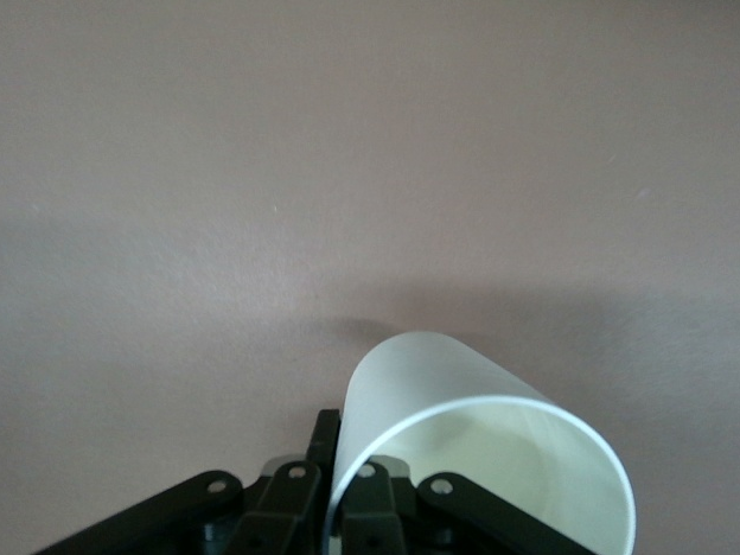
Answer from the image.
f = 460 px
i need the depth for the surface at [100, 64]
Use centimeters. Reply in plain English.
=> Looking through the camera, the surface at [100, 64] is about 23.2 centimeters away.
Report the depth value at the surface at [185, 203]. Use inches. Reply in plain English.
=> Relative to the camera, the surface at [185, 203] sits at a depth of 8.9 inches.
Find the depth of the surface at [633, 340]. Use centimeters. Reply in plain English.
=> From the lens, the surface at [633, 340] is about 21.5 centimeters away.
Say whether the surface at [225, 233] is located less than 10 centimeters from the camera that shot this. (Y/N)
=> N.
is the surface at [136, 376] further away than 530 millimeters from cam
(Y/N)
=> N.
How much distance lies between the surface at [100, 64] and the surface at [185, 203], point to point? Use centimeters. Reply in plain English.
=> The direct distance between the surface at [100, 64] and the surface at [185, 203] works out to 8.5 centimeters.
